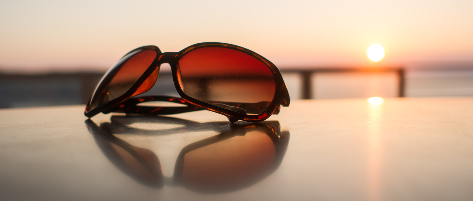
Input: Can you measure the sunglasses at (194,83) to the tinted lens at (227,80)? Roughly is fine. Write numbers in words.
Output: One inch.
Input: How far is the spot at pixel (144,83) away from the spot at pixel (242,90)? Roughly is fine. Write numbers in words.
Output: Three inches.
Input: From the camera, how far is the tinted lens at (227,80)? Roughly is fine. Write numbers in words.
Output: Seven inches.
